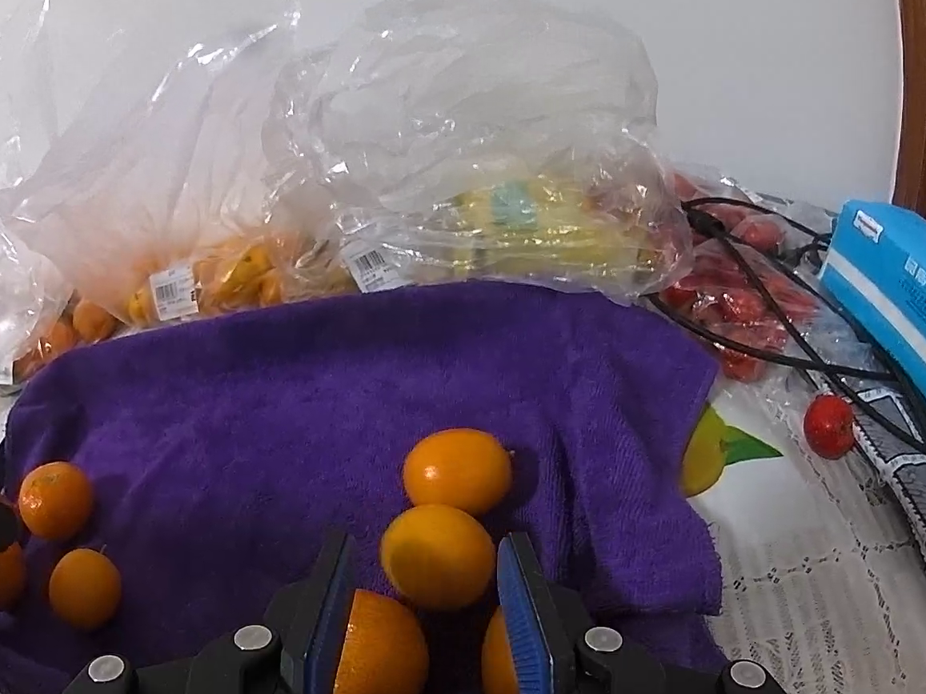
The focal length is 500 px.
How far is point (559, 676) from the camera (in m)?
0.070
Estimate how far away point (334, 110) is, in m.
0.190
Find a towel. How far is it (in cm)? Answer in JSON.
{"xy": [336, 388], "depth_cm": 24.1}
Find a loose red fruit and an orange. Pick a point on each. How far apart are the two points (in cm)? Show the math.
Loose red fruit: pixel (830, 424), depth ~ 15.5 cm
Orange: pixel (438, 556), depth ~ 13.5 cm
Gap in the image plane ~ 16.9 cm
Depth gap = 15.5 - 13.5 = 2.0 cm
Straight-line distance = sqrt(gap in the image plane**2 + depth gap**2) = sqrt(16.9**2 + 2.0**2) = 17.0 cm
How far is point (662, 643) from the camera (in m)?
0.100
